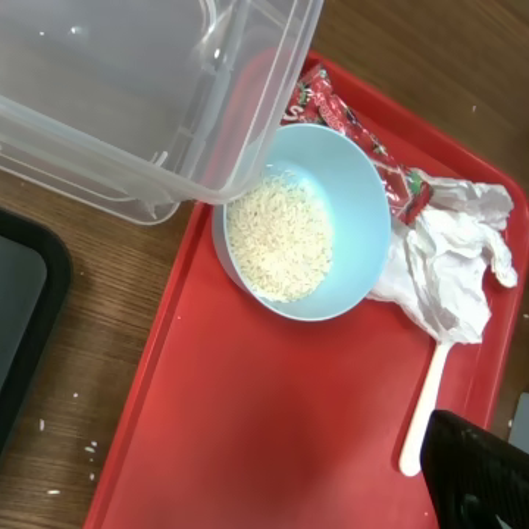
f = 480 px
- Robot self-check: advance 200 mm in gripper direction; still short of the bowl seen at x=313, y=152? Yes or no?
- yes
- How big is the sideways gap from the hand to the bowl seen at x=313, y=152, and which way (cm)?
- Probably 7.7 cm right.
